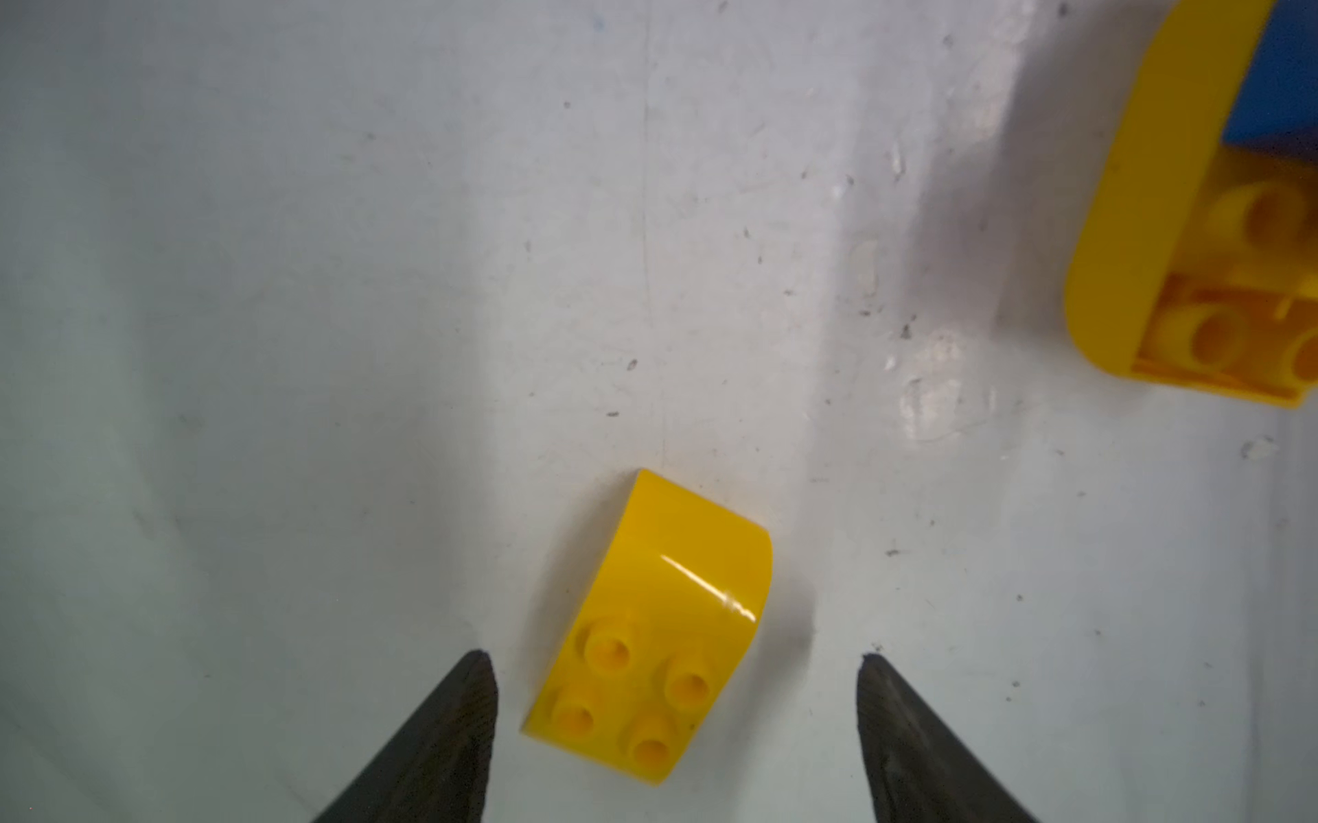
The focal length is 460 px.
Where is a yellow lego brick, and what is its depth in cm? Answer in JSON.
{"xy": [666, 624], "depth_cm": 8.0}
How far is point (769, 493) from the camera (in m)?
0.10
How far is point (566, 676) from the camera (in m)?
0.09
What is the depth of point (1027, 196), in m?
0.08
